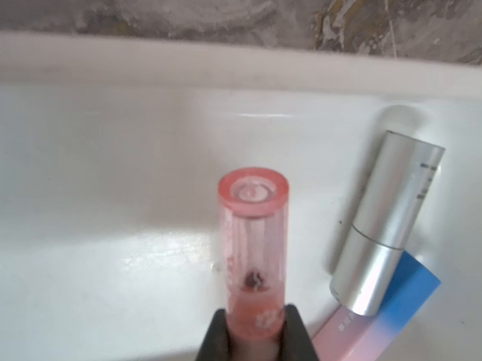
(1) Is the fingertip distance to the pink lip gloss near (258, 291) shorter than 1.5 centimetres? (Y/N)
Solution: N
